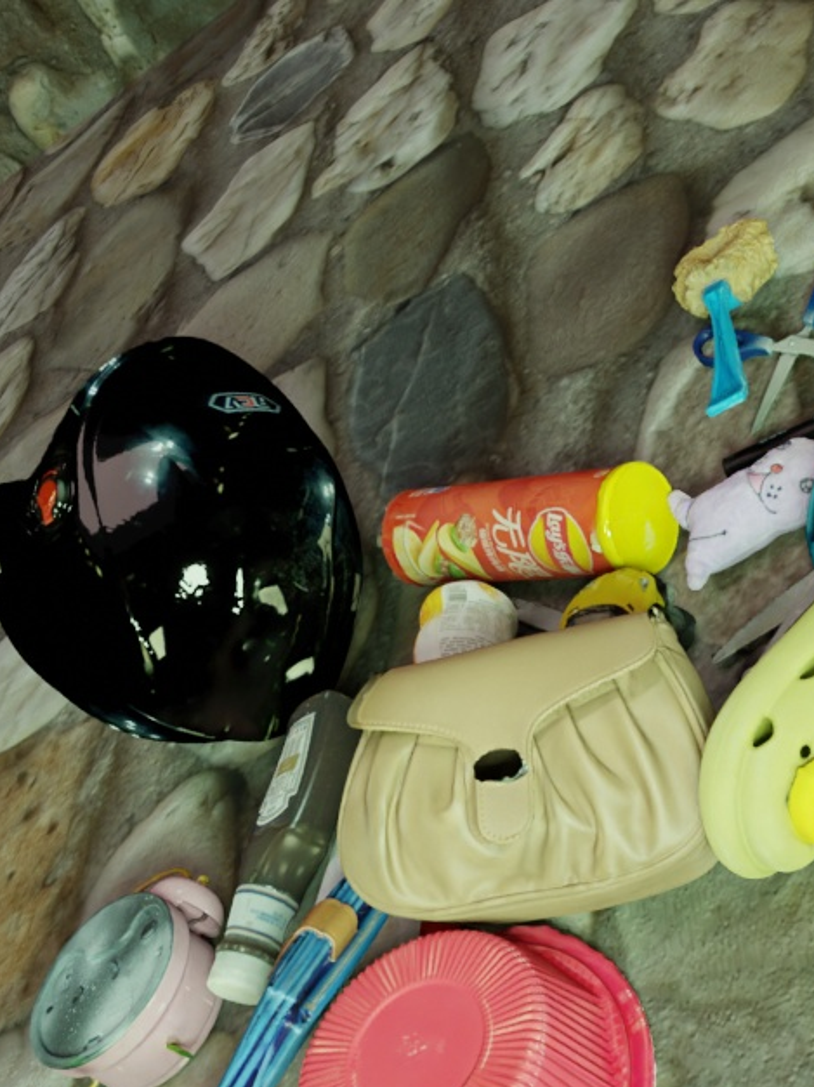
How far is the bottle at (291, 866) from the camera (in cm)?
98.7
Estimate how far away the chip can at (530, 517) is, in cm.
104.0
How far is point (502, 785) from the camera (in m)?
0.765
